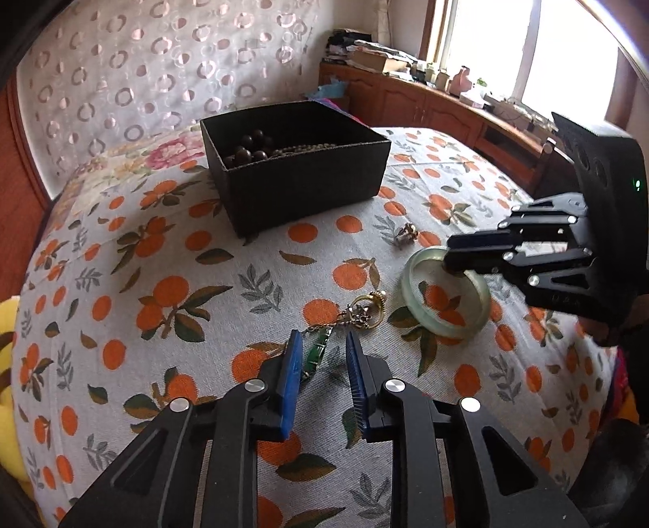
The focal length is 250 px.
(1) Quick one: depth of the point at (286,239)? Roughly is fine. Reply in plain English.
Solution: It's 0.17m away.
(2) Order the point at (298,103) and the point at (443,431) by distance to the camera: which is closest? Reply in plain English.
Solution: The point at (443,431) is closer.
(3) In the actual world, the point at (514,215) is how far from the point at (241,290)? Roughly is fine. Reply in plain English.
Solution: Straight line: 0.21m.
(4) Determine whether the point at (325,180) is located at a distance greater than 0.3m from the camera. Write 1 for yes and 0 for no.
Solution: 0
(5) How much distance lies between the point at (443,431) and the point at (298,103), point to point? Roughly is fine. Reply in plain English.
Solution: Around 0.29m, point to point.
